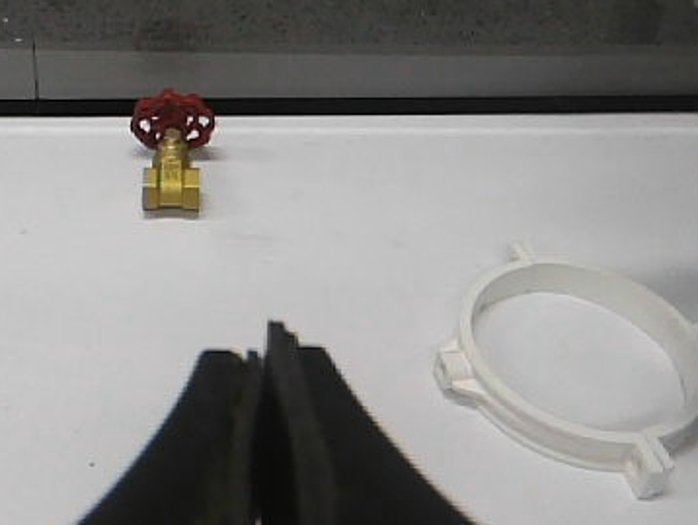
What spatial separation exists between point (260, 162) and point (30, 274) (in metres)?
0.166

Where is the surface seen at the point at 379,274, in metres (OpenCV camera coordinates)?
(0.017, 0.006, 0.538)

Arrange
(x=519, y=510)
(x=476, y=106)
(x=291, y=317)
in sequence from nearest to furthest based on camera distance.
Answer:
(x=519, y=510), (x=291, y=317), (x=476, y=106)

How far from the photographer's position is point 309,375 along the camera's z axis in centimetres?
11.1

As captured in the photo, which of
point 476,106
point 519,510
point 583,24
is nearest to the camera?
point 519,510

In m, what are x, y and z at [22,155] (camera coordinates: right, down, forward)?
(-0.203, -0.066, 0.579)

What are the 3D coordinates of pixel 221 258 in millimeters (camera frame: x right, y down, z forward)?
(-71, -2, 531)

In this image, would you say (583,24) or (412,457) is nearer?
(412,457)

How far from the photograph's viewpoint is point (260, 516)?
0.357 ft

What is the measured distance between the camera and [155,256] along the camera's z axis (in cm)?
52.6

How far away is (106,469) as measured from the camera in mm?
419

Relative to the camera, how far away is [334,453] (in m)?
0.092

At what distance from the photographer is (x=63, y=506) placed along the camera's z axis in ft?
1.322

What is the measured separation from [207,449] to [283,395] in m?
0.016

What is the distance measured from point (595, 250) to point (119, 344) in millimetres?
280

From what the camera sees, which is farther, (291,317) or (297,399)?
(291,317)

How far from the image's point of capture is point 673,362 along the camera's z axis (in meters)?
0.514

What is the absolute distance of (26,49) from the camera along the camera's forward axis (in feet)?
1.921

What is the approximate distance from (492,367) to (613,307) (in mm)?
88

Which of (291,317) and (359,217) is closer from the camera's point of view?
(291,317)

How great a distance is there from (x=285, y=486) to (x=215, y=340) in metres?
0.393

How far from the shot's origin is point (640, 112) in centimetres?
69.5

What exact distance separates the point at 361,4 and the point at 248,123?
0.359 ft
